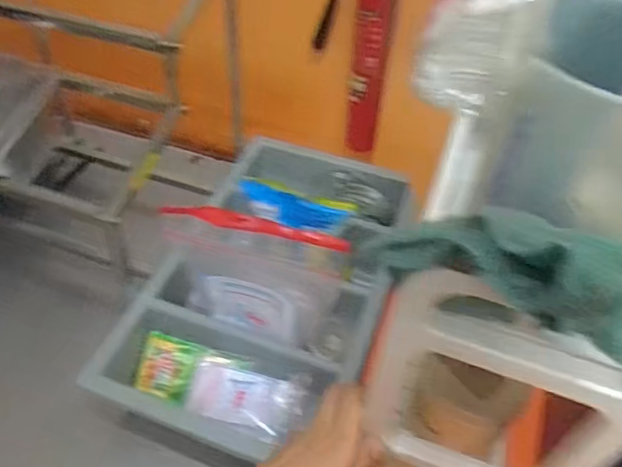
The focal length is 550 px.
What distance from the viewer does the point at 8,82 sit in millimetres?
662

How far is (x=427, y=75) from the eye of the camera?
481mm

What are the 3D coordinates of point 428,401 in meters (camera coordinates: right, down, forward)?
(0.105, 0.151, 0.504)

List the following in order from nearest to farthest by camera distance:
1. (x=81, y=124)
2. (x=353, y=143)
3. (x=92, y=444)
1. (x=92, y=444)
2. (x=81, y=124)
3. (x=353, y=143)

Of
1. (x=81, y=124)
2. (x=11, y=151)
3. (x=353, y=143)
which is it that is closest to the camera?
(x=11, y=151)

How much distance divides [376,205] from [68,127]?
1.955 feet

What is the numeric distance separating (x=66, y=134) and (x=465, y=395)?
2.748 feet

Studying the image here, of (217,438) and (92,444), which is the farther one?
(92,444)

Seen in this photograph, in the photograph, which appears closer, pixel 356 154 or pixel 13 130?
pixel 13 130

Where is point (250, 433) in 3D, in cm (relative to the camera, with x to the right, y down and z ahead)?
(-6.8, 22.7, 61.9)

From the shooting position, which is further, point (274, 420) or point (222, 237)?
point (222, 237)

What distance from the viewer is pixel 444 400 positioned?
0.490 metres

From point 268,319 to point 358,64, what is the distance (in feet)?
4.310

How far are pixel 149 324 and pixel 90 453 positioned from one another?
0.910 feet

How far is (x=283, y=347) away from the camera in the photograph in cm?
63.4

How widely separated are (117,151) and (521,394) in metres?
0.859

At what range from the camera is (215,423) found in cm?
61.8

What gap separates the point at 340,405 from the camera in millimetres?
419

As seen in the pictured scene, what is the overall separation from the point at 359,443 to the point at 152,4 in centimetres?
82.9

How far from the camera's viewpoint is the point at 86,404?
787 millimetres

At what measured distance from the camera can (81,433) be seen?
782 mm

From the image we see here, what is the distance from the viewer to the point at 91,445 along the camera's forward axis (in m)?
0.790

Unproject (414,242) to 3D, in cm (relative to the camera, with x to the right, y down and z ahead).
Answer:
(5.3, 0.5, 28.7)
